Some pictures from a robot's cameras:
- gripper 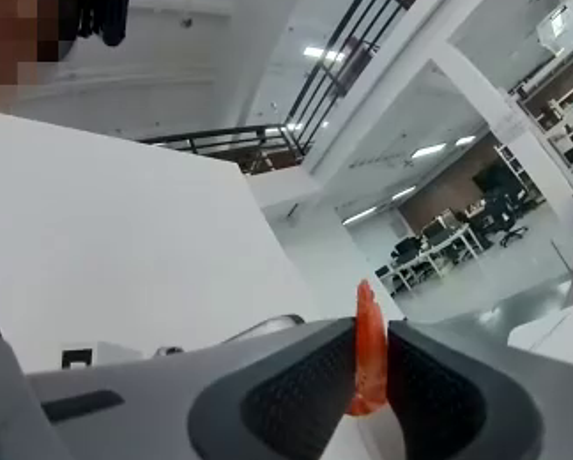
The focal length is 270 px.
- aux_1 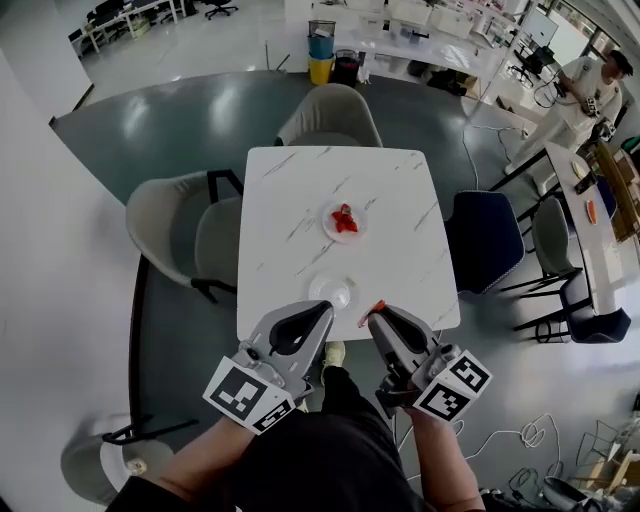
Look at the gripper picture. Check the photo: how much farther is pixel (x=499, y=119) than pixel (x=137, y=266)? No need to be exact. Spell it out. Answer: forty-four centimetres
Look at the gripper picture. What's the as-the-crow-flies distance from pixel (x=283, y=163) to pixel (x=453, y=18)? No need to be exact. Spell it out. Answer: three hundred twenty-six centimetres
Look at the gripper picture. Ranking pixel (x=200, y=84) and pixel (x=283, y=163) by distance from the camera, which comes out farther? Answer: pixel (x=200, y=84)
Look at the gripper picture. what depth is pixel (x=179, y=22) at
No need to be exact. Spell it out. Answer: three hundred eighty-eight centimetres
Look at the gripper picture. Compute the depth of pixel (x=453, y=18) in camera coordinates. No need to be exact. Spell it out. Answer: one hundred fifty-one centimetres
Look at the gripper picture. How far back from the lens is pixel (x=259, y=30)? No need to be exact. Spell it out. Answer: four hundred twenty-four centimetres
